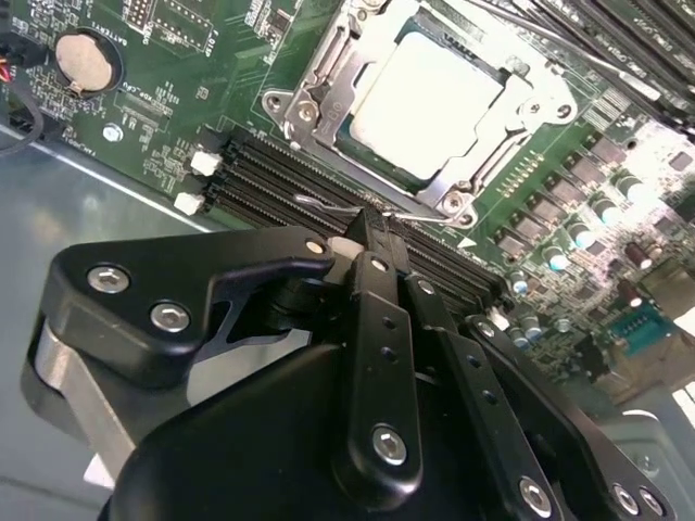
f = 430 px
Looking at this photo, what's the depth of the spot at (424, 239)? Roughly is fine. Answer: around 19 centimeters
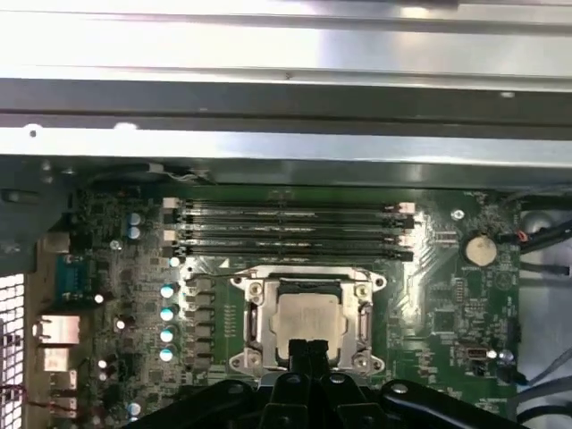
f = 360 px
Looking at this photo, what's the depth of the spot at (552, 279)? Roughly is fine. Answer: around 25 centimeters
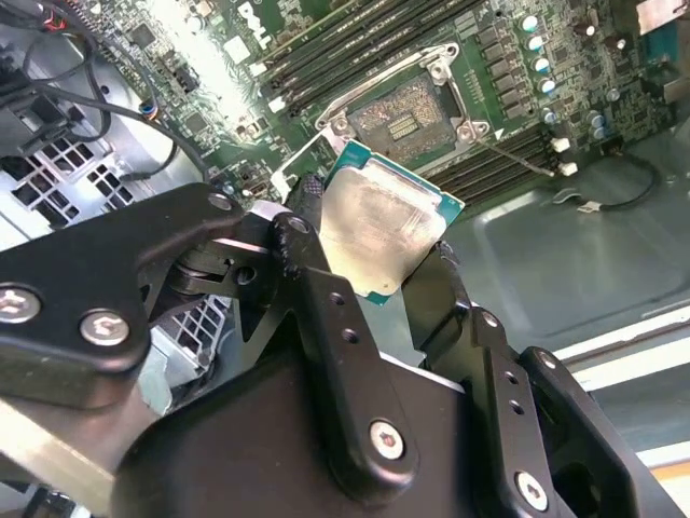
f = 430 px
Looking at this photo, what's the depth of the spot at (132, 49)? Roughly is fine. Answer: around 27 centimeters
